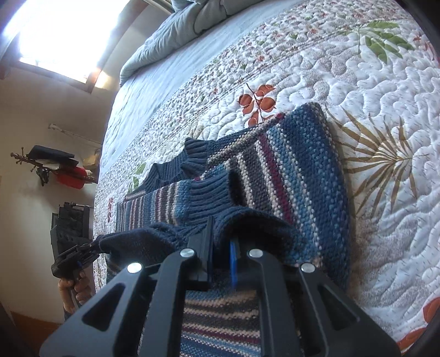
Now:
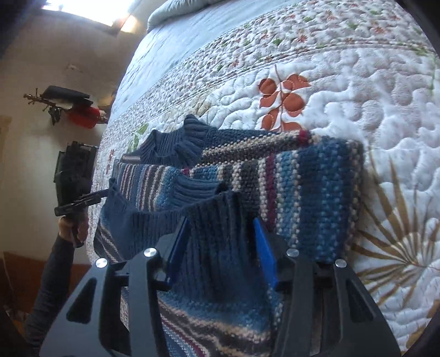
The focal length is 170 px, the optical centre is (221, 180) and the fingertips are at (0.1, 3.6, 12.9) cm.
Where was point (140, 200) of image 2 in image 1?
[156, 221]
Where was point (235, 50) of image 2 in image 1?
[212, 81]
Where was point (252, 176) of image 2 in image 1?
[252, 155]
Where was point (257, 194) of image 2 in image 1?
[259, 164]
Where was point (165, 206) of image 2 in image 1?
[185, 211]
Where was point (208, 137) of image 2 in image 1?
[209, 147]
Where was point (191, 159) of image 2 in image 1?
[198, 170]
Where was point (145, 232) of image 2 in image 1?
[166, 247]
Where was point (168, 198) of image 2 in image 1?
[186, 204]
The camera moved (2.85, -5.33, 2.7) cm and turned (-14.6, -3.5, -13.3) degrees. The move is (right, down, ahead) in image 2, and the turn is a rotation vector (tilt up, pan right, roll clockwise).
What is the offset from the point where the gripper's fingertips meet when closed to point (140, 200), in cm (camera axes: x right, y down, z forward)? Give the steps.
Match in image 1: (156, 221)
Lens distortion: small
Without the rotation = (156, 221) rotated by (14.6, 3.5, 13.3) degrees = (166, 163)
Shift in y = 163 - 200 = -37 px
Pixels from centre = 163 - 180 = -17 px
Depth = (focal length × move down - pixels from centre × move ahead) / shift = (170 × (-5.33) - (-17) × 2.7) / (-37) = (-906.1 - (-45.9)) / (-37) = -860.2 / (-37) = 23.2 cm
Right of the camera ≈ -12.1 cm
Down from the camera ≈ 3.0 cm
Offset = (right, down, depth) - fingertips = (-12.1, 3.0, 23.2) - (0.1, 3.6, 12.9) = (-12.2, -0.6, 10.3) cm
Between the fingers? no
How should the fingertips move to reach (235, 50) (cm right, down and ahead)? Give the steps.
Match in image 1: (212, 81)
Lens distortion: too large to triangulate
Depth by eye ≈ 20.3 cm
Right of the camera ≈ 2.2 cm
Down from the camera ≈ -20.1 cm
Offset = (right, down, depth) - fingertips = (2.2, -20.1, 20.3) - (0.1, 3.6, 12.9) = (2.1, -23.7, 7.4) cm
Between the fingers? no
